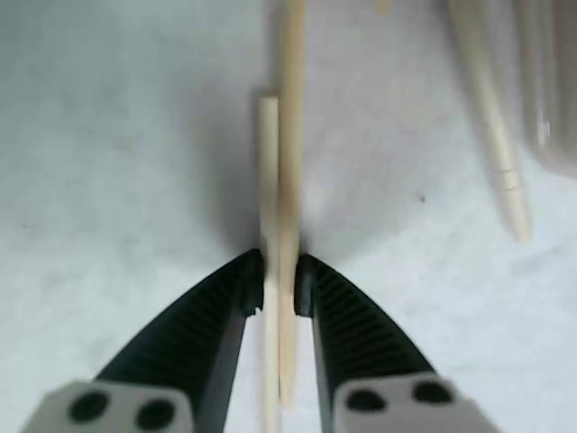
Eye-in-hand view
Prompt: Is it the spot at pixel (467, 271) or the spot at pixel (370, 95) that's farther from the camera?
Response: the spot at pixel (467, 271)

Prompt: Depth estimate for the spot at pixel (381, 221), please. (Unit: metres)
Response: 0.126 metres

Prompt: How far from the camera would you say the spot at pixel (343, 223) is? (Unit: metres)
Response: 0.127 metres

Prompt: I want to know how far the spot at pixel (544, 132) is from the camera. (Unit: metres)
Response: 0.113 metres

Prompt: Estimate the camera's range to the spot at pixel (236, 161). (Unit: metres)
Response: 0.119 metres

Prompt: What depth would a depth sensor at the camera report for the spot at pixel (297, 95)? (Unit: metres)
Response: 0.110 metres

